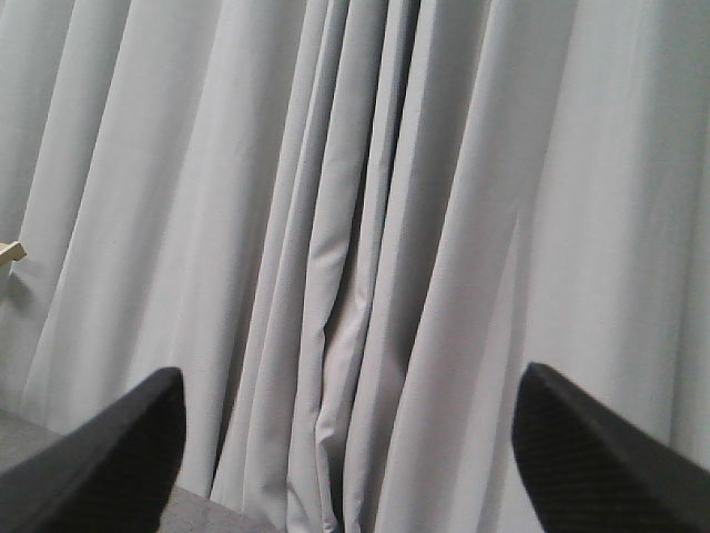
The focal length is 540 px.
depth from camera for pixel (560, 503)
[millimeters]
About 95 mm.
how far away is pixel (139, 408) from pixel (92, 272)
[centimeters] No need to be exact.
It comes to 81 cm.
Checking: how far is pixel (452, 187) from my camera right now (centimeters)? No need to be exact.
62 cm or so.
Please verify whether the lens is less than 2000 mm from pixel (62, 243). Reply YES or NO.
YES
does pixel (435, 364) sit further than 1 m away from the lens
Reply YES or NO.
NO
